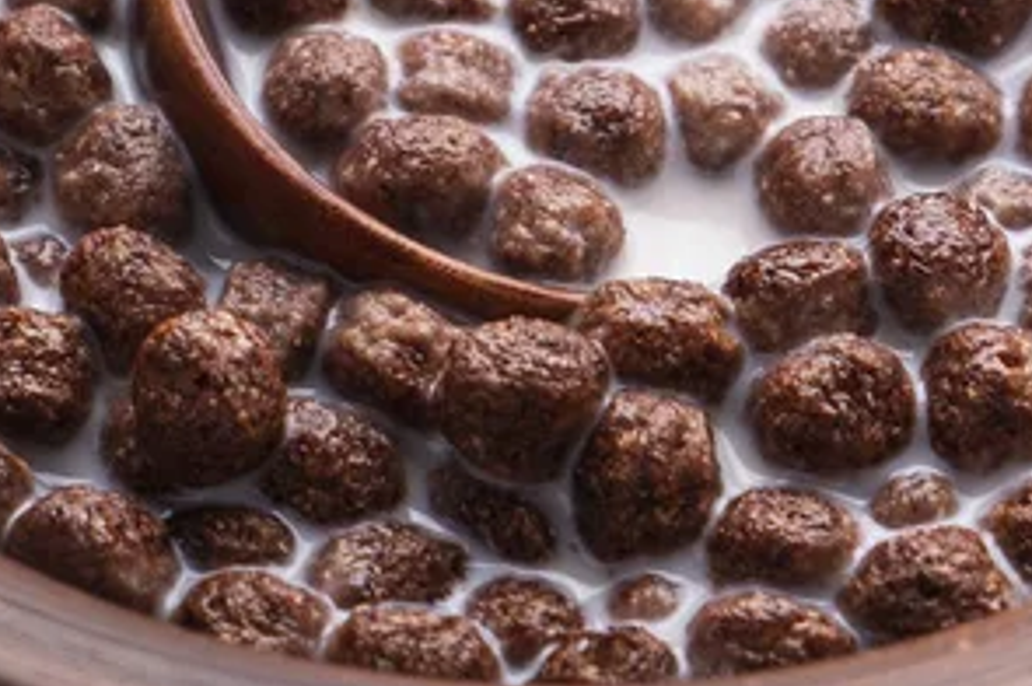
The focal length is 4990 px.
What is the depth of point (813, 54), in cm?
38.1
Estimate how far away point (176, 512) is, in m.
0.362
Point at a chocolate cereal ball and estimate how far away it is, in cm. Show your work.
Pixel: (201, 400)
Endpoints: (159, 484), (243, 323)
Size in pixels = sqrt((243 - 159)^2 + (484 - 323)^2) = 182 px
Real size: about 1.3 cm
Depth = focal length * real size / size in pixels = 4990 * 1.3 / 182 = 35.6 cm
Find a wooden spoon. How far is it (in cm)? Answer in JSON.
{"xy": [243, 131], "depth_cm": 37.1}
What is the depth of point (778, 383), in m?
0.361
